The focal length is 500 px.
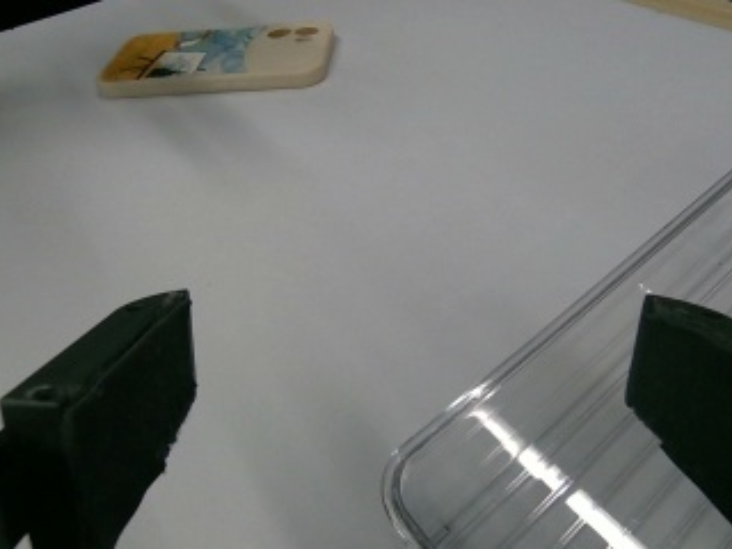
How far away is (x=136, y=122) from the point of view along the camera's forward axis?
330 millimetres

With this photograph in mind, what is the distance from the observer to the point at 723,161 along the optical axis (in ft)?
0.79

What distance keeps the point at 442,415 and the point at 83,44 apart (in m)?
0.44

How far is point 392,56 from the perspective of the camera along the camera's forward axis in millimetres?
341

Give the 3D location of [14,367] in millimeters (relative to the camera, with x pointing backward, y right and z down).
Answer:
(-214, -154, 41)

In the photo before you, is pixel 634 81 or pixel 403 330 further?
pixel 634 81

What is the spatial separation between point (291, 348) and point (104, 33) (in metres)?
0.39

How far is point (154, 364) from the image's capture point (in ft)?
0.22

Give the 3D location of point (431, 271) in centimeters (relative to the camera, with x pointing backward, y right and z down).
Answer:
(-21.9, 2.9, -0.2)

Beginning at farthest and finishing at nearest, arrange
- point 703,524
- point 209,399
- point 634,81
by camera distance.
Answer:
point 634,81 > point 209,399 > point 703,524

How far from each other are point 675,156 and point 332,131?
18.1cm

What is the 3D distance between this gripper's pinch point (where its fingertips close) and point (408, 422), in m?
0.08

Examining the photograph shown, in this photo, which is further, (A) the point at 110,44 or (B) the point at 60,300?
(A) the point at 110,44

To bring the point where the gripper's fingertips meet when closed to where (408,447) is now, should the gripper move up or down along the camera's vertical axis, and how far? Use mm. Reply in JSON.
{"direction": "down", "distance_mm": 53}

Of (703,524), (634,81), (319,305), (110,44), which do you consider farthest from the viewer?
(110,44)

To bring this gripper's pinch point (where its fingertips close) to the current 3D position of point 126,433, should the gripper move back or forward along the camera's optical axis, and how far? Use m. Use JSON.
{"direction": "back", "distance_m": 0.053}

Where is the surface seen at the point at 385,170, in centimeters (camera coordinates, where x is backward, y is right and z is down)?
(-26.6, 1.0, -5.6)

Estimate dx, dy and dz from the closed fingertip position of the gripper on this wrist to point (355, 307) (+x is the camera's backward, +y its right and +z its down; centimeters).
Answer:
(-9.9, -1.2, 0.8)

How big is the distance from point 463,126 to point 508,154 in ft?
0.11

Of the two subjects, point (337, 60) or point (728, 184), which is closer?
point (728, 184)

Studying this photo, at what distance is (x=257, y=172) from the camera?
27.9 centimetres

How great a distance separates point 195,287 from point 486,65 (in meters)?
0.23

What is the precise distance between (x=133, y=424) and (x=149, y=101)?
34.0 centimetres

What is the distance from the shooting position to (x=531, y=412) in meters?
0.17

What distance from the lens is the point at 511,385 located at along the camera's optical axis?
0.18 m

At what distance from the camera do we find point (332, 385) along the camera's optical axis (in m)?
0.19

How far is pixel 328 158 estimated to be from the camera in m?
0.28
